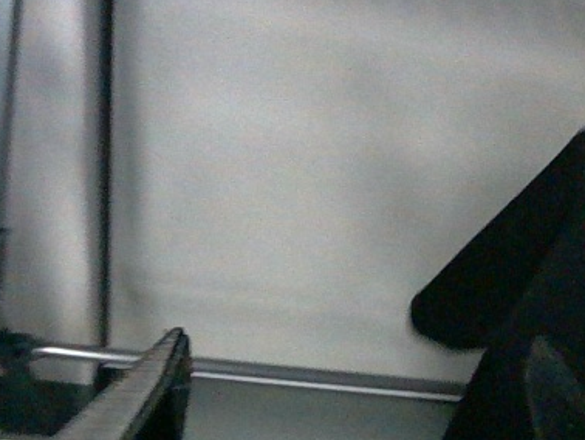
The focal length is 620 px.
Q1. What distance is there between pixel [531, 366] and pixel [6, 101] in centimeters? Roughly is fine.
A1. 83

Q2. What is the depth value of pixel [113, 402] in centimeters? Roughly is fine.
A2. 8

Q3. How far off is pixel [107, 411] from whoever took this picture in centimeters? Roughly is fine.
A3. 8

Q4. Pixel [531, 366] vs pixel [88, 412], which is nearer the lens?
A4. pixel [88, 412]

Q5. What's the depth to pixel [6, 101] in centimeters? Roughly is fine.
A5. 81

